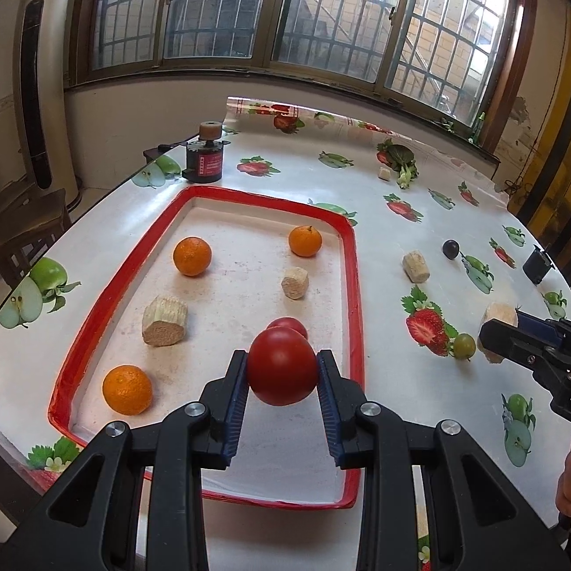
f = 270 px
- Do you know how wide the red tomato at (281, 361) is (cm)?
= 2.9
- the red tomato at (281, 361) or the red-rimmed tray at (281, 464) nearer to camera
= red tomato
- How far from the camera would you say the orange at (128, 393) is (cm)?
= 14.0
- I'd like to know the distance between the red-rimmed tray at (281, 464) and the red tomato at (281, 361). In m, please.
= 0.102
